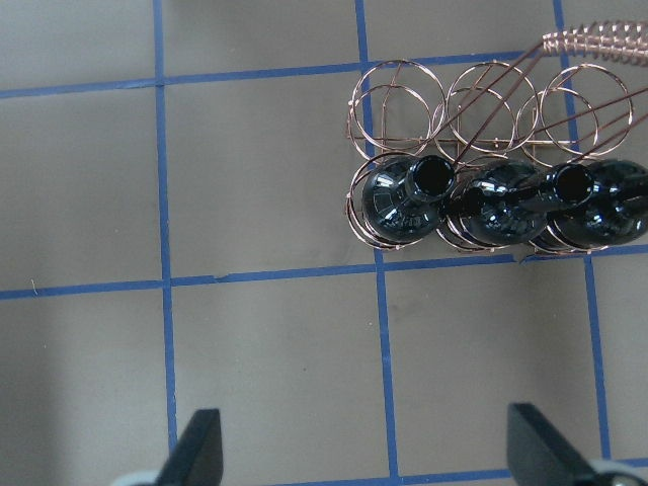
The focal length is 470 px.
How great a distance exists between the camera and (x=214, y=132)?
21.54 inches

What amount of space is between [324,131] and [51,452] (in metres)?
0.480

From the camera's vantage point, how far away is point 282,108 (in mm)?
549

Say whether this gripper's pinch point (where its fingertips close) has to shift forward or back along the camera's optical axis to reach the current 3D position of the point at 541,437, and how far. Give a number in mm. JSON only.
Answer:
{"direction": "back", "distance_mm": 37}

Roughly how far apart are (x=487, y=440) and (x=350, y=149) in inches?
14.35

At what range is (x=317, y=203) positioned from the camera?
54.1 centimetres

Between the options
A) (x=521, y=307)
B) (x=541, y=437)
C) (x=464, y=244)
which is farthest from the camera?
(x=521, y=307)

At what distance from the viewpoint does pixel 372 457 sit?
52.2cm

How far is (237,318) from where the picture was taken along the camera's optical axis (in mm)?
533

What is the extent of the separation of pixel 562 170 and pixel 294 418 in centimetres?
38.0

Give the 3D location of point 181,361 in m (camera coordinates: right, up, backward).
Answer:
(-0.168, -0.138, -0.530)

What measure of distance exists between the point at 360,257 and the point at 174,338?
0.231m

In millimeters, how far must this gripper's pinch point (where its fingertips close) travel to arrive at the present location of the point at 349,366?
379

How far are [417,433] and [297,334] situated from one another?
0.572ft

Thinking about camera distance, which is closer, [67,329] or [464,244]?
[464,244]

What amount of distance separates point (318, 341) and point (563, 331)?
0.278 meters

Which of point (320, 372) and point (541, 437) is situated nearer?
point (541, 437)

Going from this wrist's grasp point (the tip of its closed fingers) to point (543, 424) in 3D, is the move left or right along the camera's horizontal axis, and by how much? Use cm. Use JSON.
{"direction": "right", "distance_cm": 4.8}

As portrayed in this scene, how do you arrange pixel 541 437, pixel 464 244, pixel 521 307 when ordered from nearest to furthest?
pixel 541 437, pixel 464 244, pixel 521 307

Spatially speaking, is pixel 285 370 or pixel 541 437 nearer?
pixel 541 437

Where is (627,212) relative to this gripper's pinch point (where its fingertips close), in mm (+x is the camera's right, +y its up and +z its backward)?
(216, 81, -196)

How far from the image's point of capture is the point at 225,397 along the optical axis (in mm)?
527

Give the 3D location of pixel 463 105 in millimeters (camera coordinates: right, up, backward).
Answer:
(156, 157, -548)

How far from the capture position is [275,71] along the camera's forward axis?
0.552 metres

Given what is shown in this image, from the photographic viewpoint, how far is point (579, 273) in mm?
534

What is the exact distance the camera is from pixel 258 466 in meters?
0.522

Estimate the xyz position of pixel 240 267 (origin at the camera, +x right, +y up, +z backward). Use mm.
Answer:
(-103, -32, -537)
